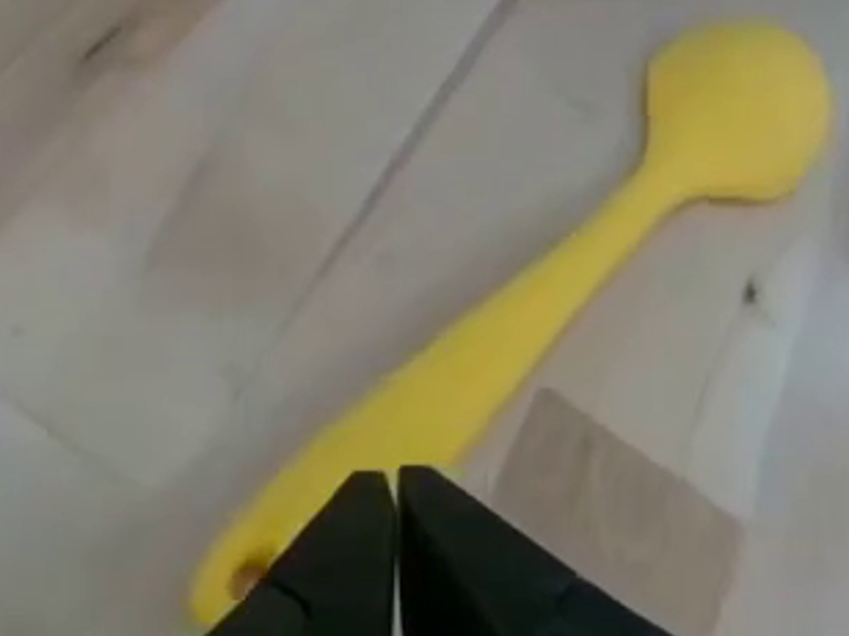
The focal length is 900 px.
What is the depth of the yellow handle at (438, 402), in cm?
14.7
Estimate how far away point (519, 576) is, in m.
0.076
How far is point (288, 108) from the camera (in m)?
0.164
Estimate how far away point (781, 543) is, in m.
0.163
